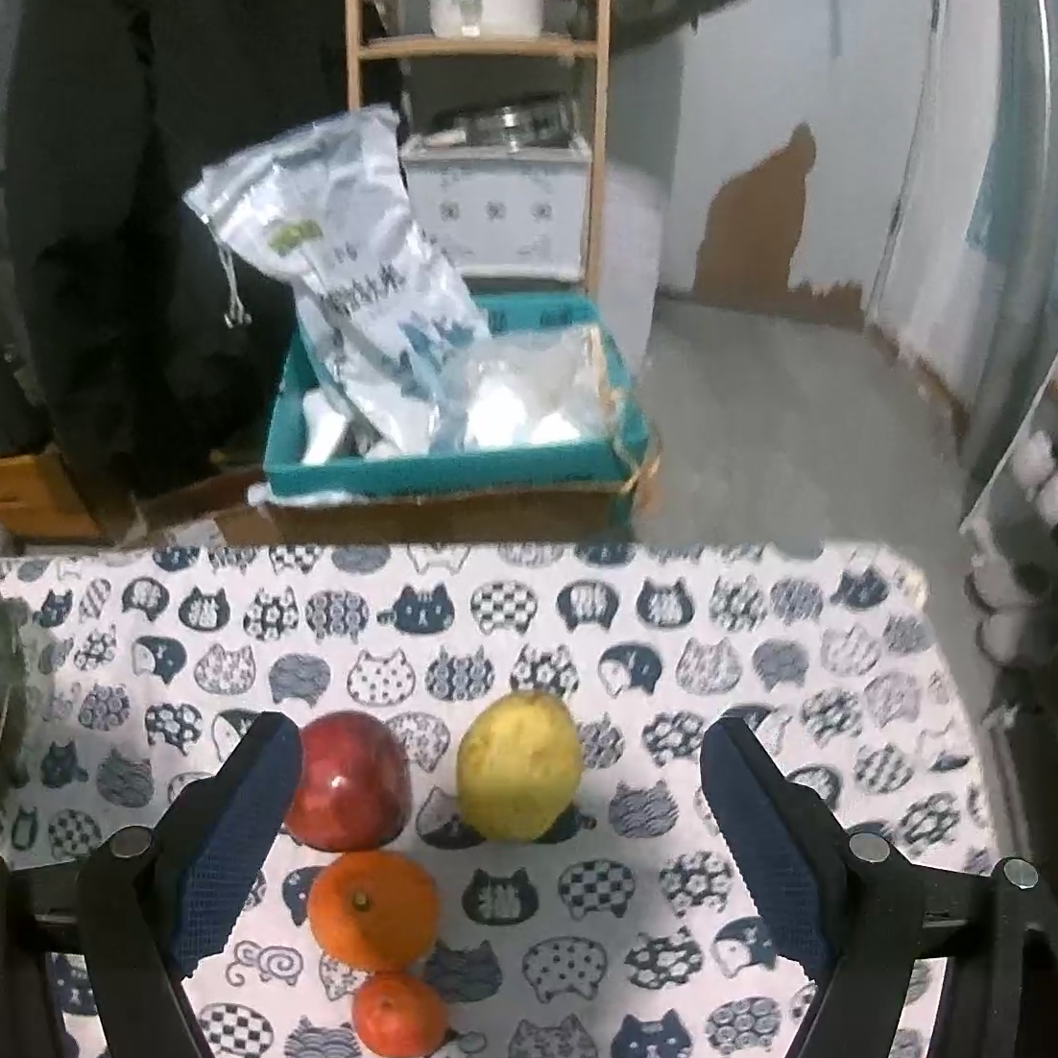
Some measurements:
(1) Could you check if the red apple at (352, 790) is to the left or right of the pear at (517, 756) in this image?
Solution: left
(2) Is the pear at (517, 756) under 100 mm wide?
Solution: yes
